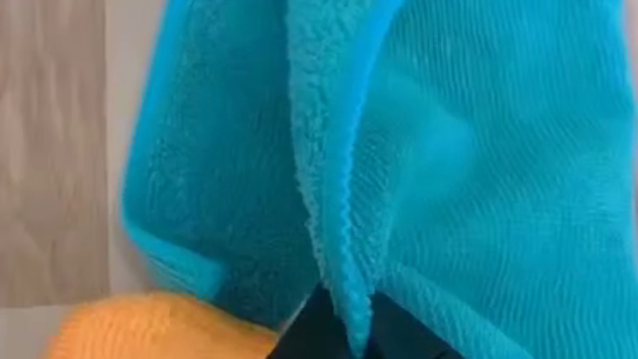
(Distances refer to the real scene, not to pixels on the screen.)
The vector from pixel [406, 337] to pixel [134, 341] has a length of seven centimetres.
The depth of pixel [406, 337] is eight centimetres.
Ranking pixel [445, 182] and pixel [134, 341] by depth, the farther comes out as pixel [445, 182].
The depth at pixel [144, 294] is thirteen centimetres.
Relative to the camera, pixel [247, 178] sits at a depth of fifteen centimetres.
